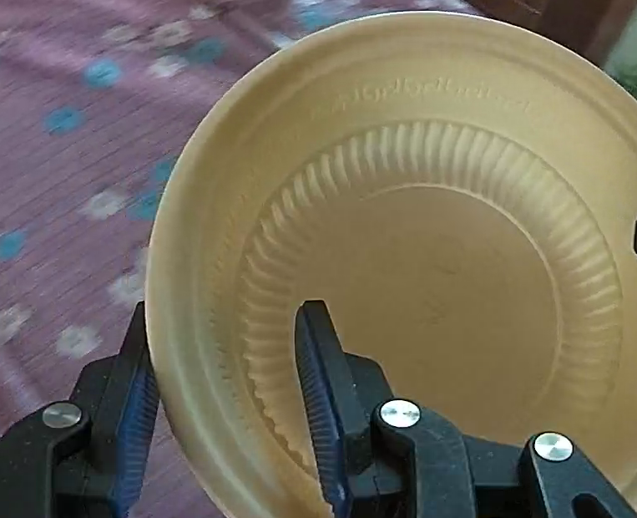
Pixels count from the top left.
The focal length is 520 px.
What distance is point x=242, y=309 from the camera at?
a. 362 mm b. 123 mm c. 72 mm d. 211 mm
b. 123 mm
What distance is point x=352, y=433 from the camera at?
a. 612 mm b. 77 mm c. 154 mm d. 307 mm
b. 77 mm
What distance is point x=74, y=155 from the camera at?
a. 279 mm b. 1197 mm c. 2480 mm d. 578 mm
a. 279 mm
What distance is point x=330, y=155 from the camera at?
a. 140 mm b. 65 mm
a. 140 mm
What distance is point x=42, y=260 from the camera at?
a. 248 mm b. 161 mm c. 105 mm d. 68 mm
a. 248 mm
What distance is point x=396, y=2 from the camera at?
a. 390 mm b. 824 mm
a. 390 mm
